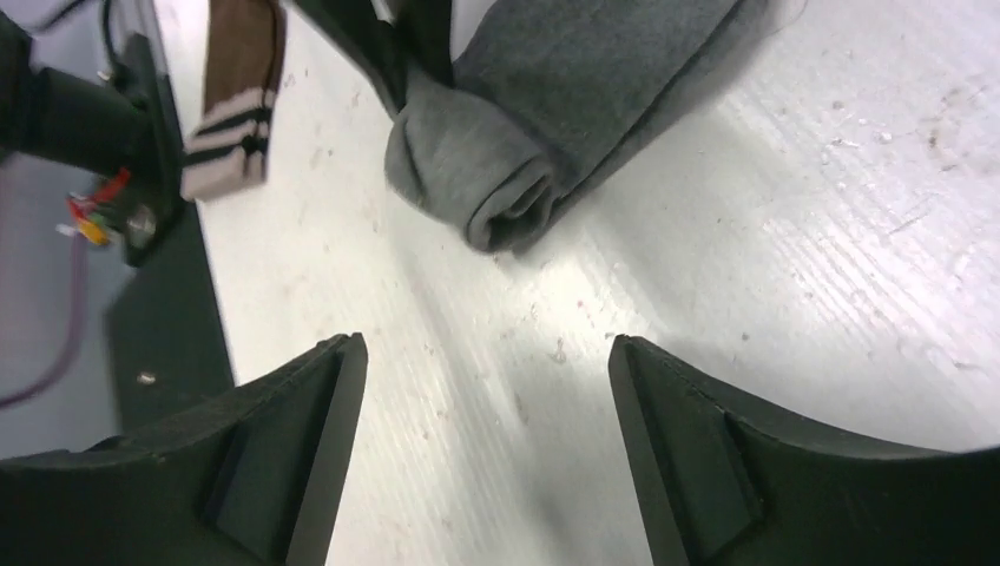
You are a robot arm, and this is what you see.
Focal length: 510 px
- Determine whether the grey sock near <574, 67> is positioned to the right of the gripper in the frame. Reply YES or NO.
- YES
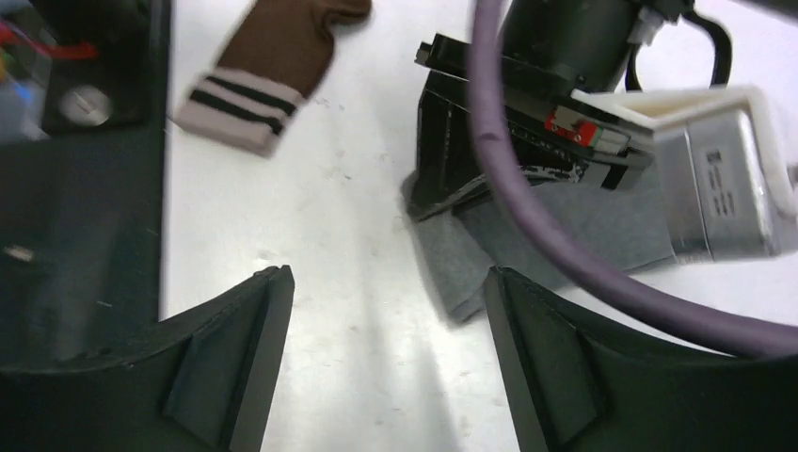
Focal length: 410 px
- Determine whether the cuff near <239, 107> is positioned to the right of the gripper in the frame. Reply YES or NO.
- NO
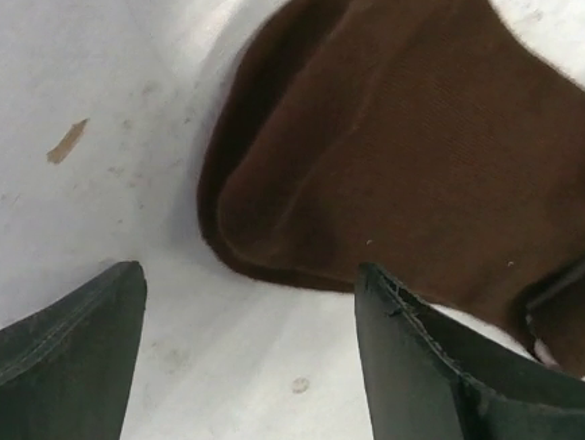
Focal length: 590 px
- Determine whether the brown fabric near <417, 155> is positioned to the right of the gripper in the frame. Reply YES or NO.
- YES
